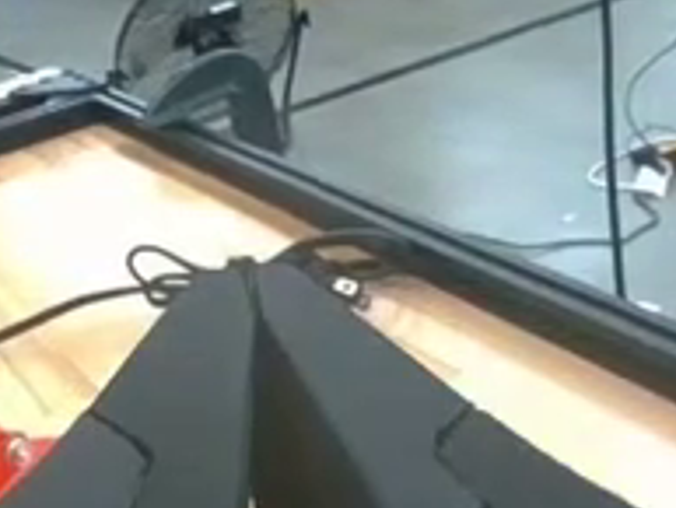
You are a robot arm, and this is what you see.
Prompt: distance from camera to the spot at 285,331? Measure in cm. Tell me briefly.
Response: 8.9 cm, roughly.

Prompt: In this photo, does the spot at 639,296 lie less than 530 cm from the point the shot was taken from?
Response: yes

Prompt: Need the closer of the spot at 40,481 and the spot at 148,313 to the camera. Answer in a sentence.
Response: The spot at 40,481 is the nearer one.

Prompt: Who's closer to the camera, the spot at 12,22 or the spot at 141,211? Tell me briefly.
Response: Looks like the spot at 141,211.

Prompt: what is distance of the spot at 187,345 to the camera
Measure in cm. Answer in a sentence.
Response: Its depth is about 8.5 cm.

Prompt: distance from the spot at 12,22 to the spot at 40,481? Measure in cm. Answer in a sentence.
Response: They're about 468.9 cm apart.

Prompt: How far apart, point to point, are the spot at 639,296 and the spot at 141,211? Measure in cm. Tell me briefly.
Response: 164.2 cm

